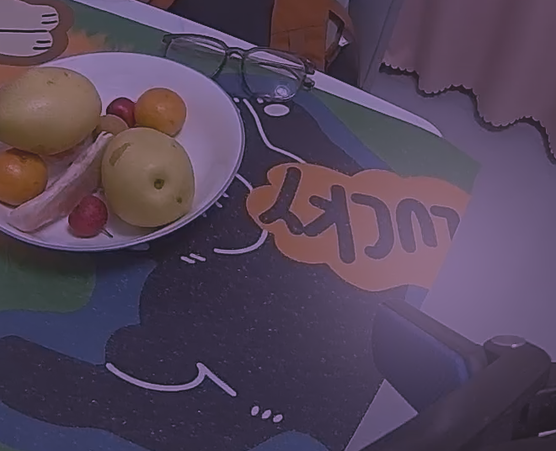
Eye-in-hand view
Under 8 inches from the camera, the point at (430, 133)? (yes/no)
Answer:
No
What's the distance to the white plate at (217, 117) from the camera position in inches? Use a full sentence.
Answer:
The depth of the white plate at (217, 117) is 18.0 inches.
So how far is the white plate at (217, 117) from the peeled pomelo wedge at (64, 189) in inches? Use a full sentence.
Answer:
The distance separating the white plate at (217, 117) and the peeled pomelo wedge at (64, 189) is roughly 5.1 inches.
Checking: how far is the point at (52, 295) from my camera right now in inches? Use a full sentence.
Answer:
Looking through the camera, the point at (52, 295) is about 15.0 inches away.
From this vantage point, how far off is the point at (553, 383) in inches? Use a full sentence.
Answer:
The point at (553, 383) sits 3.5 inches from the camera.
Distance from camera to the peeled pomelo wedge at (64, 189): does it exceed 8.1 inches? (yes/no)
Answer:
Yes
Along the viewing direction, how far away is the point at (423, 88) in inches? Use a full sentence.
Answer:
Seen from the camera, the point at (423, 88) lies at a depth of 70.0 inches.
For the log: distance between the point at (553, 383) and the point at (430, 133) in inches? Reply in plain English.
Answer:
Straight-line distance, the point at (553, 383) to the point at (430, 133): 17.8 inches.
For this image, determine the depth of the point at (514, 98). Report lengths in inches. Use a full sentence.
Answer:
From the viewpoint of this photo, the point at (514, 98) is 64.2 inches away.
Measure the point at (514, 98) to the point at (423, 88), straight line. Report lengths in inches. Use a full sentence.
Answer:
Measured point to point, the point at (514, 98) and the point at (423, 88) are 11.0 inches apart.
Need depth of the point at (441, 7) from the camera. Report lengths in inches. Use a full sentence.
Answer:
From where the picture was taken, the point at (441, 7) is about 62.5 inches away.
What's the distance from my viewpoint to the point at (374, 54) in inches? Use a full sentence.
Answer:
In this image, the depth of the point at (374, 54) is roughly 32.0 inches.
